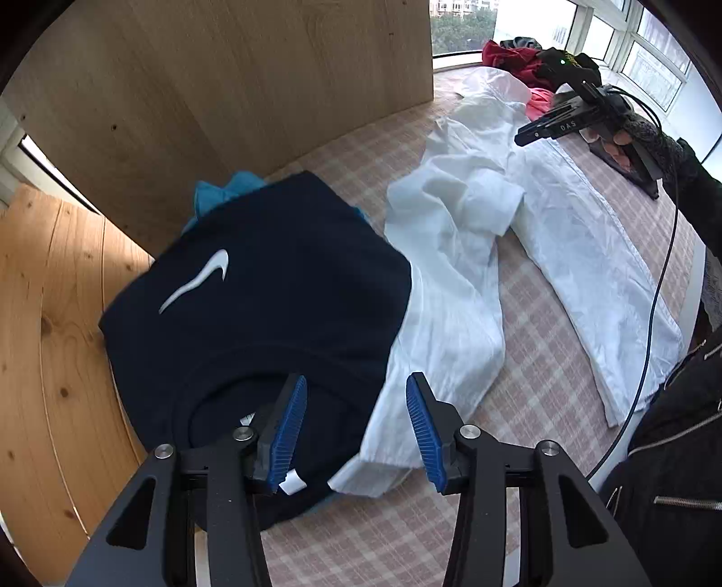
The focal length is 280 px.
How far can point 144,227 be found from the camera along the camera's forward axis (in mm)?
270

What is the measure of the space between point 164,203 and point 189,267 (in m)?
0.164

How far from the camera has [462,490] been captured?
0.201ft

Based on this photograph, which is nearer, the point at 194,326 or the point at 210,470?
the point at 210,470

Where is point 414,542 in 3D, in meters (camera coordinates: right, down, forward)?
(0.069, 0.281, 0.238)

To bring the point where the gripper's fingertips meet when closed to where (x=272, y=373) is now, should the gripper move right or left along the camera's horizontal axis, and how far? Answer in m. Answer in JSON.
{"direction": "left", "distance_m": 0.053}

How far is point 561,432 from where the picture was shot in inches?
10.12

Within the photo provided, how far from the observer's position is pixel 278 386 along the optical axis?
6.50 inches

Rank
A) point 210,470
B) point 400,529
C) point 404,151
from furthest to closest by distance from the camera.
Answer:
point 404,151 > point 400,529 > point 210,470

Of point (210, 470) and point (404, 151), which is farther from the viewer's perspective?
point (404, 151)

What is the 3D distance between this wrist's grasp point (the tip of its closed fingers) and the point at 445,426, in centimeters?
5.9

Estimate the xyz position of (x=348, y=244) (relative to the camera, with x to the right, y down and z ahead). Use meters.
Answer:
(-0.006, -0.043, 0.189)

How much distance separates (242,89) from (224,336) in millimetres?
262

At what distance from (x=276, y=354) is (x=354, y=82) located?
1.159 ft

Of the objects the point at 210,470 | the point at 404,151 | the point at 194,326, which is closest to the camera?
the point at 210,470

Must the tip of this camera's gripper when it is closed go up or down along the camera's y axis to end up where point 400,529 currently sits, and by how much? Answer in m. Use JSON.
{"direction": "down", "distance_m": 0.227}

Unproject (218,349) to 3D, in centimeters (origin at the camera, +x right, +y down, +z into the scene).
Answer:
(-9.3, 2.9, 16.9)

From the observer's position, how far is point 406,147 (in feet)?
1.125

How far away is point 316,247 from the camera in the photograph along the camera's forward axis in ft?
0.618

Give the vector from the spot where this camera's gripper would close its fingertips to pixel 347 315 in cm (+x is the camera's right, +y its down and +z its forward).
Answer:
(-0.6, -2.9, 5.1)

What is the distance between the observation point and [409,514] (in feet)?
0.824

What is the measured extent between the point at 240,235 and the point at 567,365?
0.396 metres

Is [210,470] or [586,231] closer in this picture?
[210,470]

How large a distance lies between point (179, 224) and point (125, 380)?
0.742ft

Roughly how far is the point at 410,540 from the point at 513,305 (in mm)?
317

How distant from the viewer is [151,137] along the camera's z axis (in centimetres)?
18.9

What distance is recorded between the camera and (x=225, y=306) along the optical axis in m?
0.178
